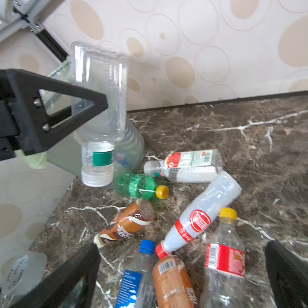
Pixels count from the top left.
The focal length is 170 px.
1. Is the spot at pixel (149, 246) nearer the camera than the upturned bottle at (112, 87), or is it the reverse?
upturned bottle at (112, 87)
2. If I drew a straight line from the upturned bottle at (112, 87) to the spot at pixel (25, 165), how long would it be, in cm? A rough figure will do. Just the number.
63
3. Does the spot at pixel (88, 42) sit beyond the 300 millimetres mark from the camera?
Yes
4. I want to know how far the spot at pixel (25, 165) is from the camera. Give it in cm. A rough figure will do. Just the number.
69
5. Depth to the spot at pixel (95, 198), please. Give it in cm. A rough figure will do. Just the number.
60
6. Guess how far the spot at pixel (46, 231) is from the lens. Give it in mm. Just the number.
646
